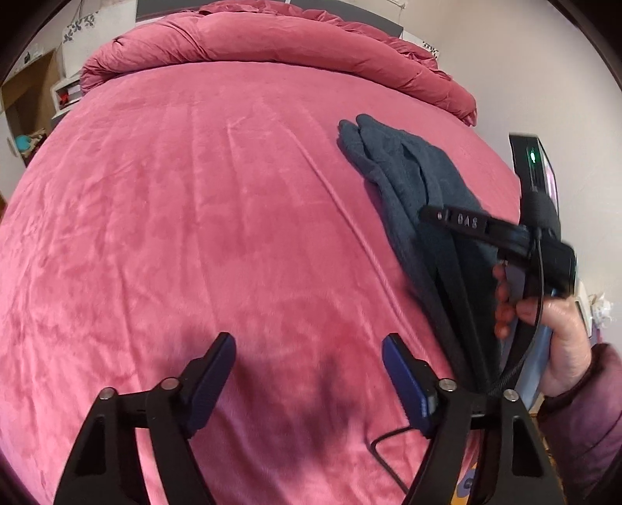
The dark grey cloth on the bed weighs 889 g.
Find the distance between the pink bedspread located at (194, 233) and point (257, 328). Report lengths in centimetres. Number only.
9.9
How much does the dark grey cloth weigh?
889 g
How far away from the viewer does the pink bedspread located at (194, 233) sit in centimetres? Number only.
18.9
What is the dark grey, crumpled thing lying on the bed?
A piece of folded fabric or clothing
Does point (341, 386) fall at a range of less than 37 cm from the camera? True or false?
true
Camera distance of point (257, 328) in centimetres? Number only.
16.9
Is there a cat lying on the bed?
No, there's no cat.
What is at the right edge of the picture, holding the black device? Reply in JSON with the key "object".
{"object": "a person's hand"}
